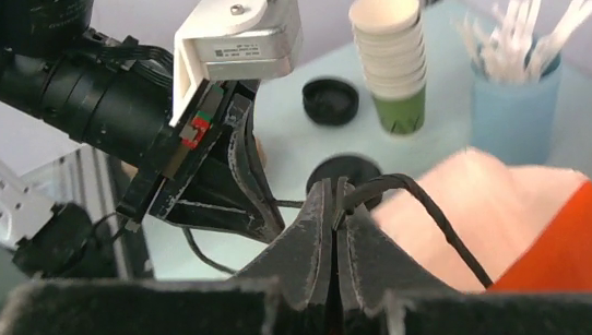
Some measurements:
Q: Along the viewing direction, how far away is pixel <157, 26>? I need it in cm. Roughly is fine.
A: roughly 81 centimetres
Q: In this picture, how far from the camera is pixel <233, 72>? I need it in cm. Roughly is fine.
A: roughly 21 centimetres
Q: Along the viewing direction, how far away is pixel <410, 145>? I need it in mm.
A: roughly 691 millimetres
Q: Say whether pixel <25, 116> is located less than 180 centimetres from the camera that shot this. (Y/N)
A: Y
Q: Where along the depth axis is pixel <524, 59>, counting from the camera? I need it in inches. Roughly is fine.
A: roughly 19 inches
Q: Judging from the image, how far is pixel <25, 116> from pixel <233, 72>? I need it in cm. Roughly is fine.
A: roughly 75 centimetres
